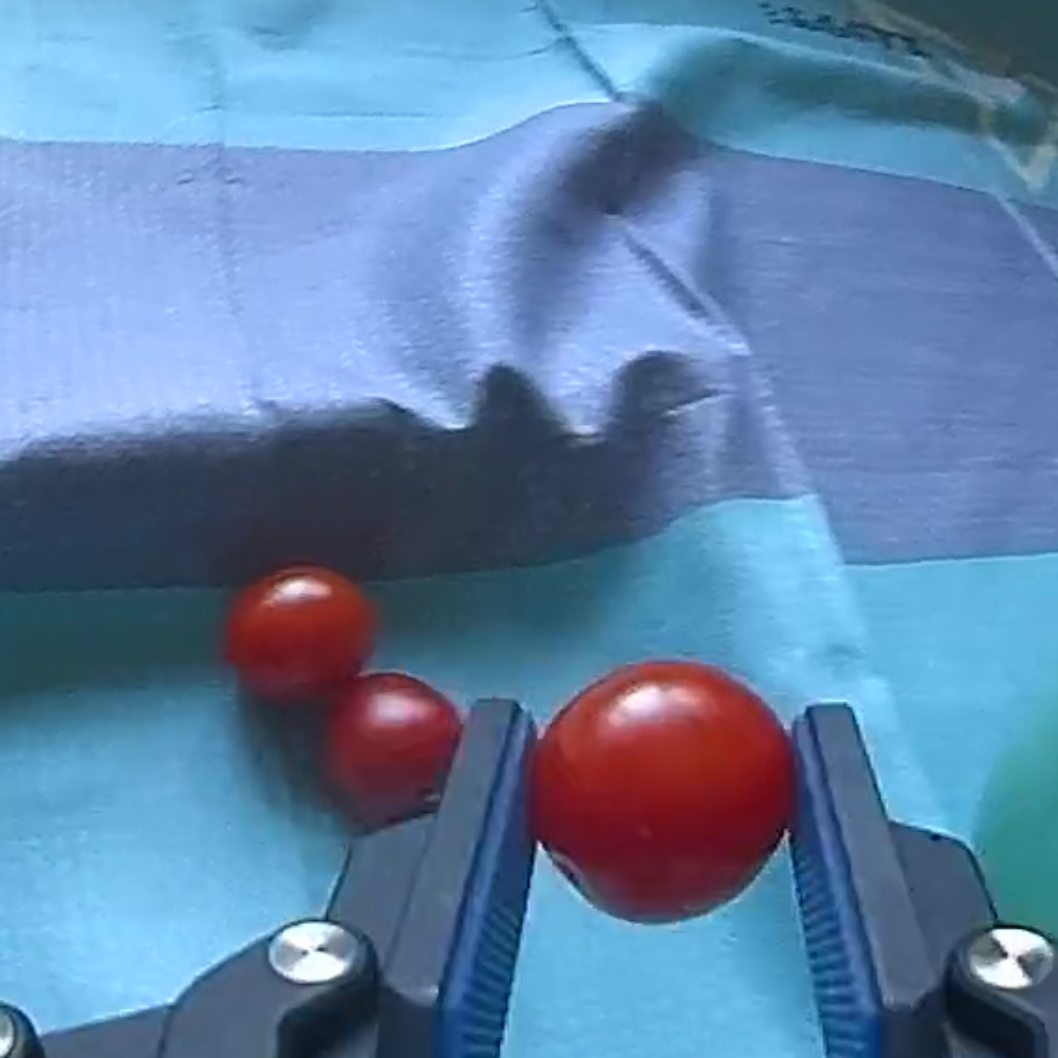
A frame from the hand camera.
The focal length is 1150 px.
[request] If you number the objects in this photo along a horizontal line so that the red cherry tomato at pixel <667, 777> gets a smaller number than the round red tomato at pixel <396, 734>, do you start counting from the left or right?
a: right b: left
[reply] a
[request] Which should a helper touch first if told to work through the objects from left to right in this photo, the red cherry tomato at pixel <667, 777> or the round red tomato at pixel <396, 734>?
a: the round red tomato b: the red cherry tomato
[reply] a
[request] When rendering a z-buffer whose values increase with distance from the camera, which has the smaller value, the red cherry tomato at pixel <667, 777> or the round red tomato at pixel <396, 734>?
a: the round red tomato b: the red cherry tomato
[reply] b
